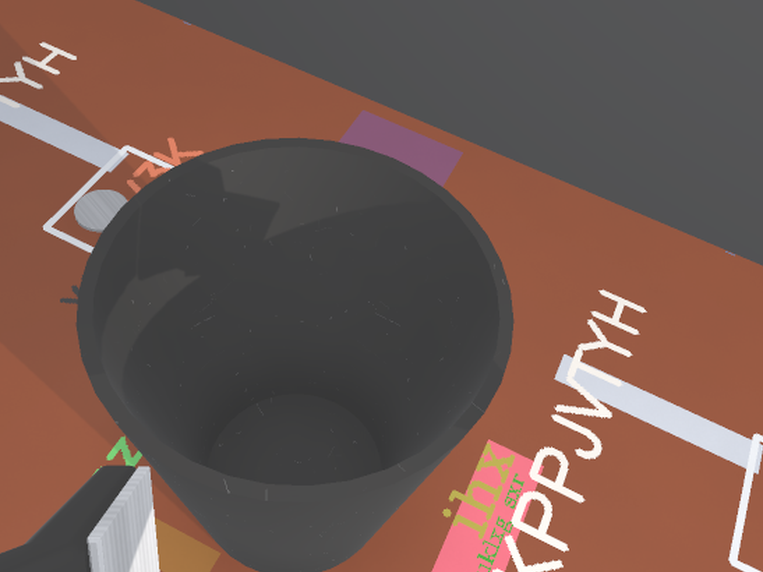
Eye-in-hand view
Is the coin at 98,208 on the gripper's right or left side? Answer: Left.
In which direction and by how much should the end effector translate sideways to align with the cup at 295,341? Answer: Left by 42 mm.
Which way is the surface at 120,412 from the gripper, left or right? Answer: Left.
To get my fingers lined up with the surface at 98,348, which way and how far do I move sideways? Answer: Left by 67 mm.
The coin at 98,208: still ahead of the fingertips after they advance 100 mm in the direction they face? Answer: Yep.
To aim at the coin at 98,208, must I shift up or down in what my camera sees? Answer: Up.
